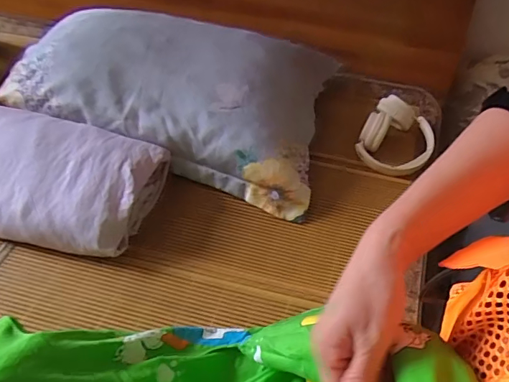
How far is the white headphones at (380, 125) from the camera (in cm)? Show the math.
Edge pixels: (416, 106), (377, 172)
Physical span ~ 17.0 cm
Apparent span = sqrt((416 - 377)**2 + (172 - 106)**2) = 77 px
Focal length ~ 460 px
Distance = focal length * physical span / apparent span = 460 * 17.0 / 77 = 101.6 cm
